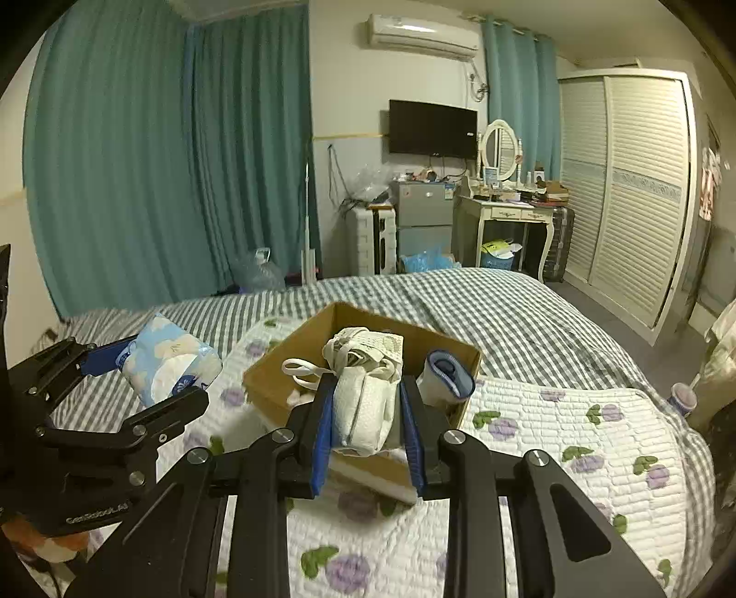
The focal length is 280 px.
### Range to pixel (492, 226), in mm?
2066 mm

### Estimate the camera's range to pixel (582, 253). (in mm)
2002 mm

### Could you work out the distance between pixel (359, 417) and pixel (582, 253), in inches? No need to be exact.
110 in

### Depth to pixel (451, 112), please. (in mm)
1736 mm

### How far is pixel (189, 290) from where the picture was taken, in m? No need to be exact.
1.65 m

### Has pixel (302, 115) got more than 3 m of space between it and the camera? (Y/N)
N

